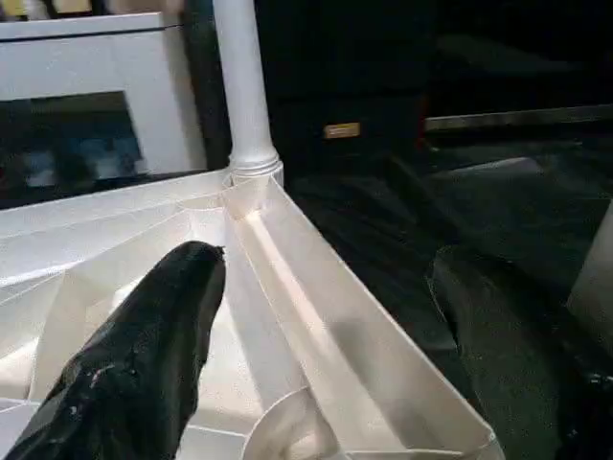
pixel 128,371 z-depth:
0.06 m
Euclidean pixel 128,371–pixel 64,420:
0.01 m
pixel 64,420 distance from lens:
0.05 m
pixel 106,379 z distance from camera:
0.06 m
